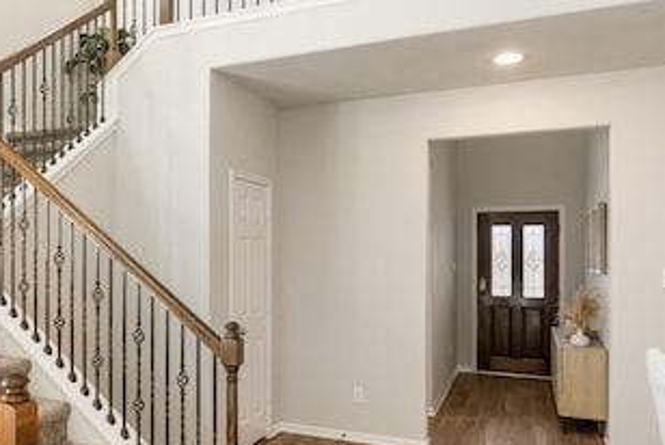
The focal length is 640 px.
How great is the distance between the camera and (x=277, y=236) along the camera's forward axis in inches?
207

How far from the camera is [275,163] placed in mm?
5228

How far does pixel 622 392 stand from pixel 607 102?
6.29 feet

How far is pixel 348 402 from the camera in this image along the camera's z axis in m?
5.05

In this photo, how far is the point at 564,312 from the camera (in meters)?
6.12

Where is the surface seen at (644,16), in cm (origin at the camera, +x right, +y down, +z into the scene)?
(155, -105, 357)

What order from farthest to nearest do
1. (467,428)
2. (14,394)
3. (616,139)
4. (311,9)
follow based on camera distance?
(467,428) → (616,139) → (311,9) → (14,394)

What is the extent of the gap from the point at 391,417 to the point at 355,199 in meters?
1.69

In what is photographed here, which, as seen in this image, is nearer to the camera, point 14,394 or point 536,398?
point 14,394

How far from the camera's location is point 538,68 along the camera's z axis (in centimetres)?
447

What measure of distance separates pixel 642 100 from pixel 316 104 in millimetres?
2226

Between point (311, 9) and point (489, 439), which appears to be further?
point (489, 439)

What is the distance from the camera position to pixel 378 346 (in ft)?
16.4

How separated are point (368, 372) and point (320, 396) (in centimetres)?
45

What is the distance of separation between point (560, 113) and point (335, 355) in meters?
2.39

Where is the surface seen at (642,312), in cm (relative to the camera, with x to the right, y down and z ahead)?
(196, 59, 451)

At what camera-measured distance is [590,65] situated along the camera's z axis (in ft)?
14.7

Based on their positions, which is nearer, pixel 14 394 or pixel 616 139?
pixel 14 394

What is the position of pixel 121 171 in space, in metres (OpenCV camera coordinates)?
(-1.49, -0.36, 4.31)

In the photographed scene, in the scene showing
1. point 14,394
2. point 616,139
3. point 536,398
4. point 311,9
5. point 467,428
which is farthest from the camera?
point 536,398

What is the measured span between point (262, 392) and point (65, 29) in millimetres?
3048

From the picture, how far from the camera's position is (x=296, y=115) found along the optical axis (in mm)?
5266

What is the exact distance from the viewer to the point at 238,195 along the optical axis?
15.0 ft
